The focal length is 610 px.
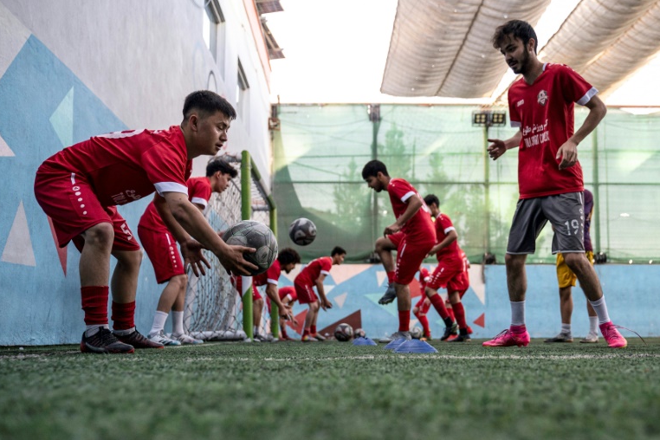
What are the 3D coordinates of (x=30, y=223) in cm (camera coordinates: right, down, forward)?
(-155, 2, 313)

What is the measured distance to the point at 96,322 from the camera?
243cm

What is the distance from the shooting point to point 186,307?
6.00 meters

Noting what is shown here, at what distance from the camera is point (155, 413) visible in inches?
32.6

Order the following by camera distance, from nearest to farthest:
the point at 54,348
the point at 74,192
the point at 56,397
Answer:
the point at 56,397, the point at 74,192, the point at 54,348

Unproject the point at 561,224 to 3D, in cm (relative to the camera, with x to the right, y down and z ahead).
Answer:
(119, 2, 310)

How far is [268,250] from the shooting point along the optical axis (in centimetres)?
270

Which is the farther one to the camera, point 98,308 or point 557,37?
point 557,37

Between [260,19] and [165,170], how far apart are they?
10.5 meters

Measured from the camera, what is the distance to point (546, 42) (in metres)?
9.78

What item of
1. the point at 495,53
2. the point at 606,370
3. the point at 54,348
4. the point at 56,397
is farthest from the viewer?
the point at 495,53

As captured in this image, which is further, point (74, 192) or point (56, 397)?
point (74, 192)

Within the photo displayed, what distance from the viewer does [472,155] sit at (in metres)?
12.0

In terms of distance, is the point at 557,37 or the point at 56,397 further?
the point at 557,37

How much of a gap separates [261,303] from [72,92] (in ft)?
15.4

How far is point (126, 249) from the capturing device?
2.89m

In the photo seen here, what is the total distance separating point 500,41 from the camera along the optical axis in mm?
3291

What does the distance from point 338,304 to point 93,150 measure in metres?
8.77

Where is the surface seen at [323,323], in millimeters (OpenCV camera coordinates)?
(-117, 1865, 10914)

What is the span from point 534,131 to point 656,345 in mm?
1805

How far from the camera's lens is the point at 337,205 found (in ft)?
38.3

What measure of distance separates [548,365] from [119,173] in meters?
1.86

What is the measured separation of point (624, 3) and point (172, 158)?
782 centimetres
